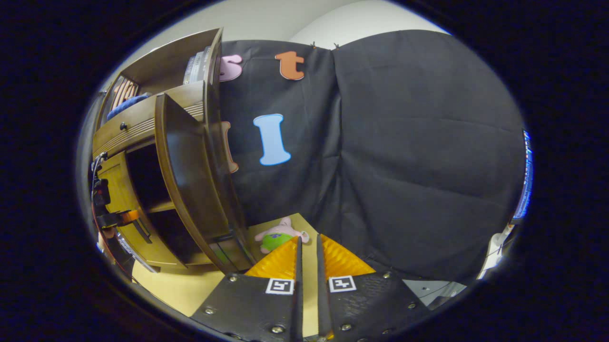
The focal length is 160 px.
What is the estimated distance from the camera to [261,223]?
80.4 cm

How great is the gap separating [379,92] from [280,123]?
0.562 m

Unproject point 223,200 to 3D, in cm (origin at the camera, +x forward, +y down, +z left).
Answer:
(37.1, 7.9, 22.4)

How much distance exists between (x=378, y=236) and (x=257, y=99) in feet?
3.935

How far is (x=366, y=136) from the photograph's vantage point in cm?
77.8

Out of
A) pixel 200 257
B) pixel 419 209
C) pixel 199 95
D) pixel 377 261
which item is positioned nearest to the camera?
pixel 199 95

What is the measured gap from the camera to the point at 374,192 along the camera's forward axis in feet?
2.734

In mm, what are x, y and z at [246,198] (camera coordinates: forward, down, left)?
(743, 138, 308)

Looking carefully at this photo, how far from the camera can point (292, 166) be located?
2.726 feet

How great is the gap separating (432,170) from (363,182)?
1.436 ft

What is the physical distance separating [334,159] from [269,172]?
0.424 m

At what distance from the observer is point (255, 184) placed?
0.752m

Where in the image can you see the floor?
(175,284)

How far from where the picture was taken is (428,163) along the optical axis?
53.2cm

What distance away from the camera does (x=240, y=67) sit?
0.567 meters

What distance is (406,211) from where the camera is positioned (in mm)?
683

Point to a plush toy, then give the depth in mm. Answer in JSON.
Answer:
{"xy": [278, 236], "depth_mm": 538}

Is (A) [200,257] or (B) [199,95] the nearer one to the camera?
(B) [199,95]

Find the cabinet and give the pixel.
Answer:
[157,123]

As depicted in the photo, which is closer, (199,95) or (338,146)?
(199,95)
